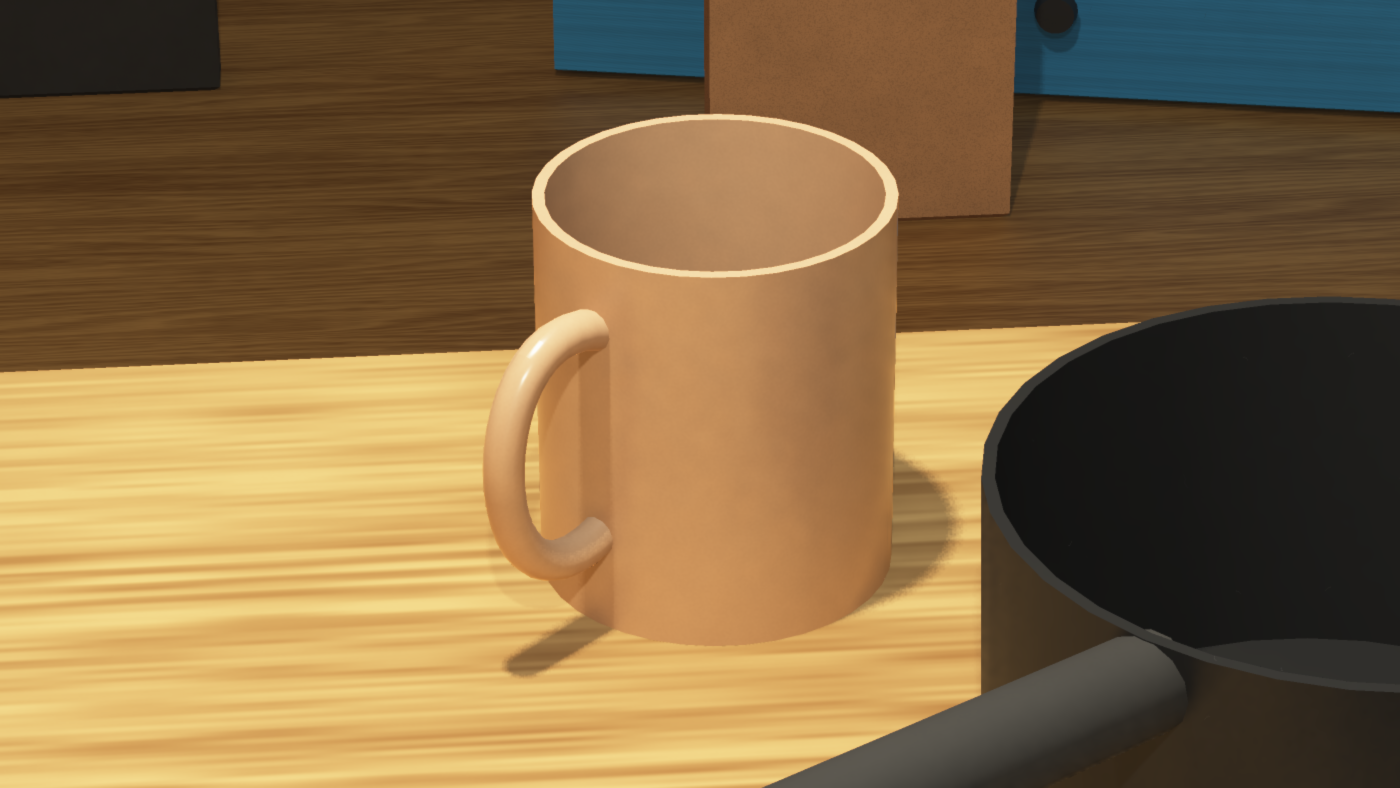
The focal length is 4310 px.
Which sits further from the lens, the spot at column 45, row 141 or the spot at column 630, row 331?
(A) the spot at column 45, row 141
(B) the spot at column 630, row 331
(A)
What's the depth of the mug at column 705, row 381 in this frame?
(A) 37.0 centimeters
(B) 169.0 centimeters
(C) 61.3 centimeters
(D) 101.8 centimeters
(D)
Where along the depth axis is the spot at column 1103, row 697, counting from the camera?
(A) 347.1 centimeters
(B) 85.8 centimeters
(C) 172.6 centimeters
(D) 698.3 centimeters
(B)
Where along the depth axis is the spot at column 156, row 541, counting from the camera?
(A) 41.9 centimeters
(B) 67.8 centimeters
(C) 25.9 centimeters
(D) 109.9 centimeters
(D)
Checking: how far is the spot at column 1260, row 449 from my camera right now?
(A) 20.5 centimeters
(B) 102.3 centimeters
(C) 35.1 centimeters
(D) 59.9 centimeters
(B)
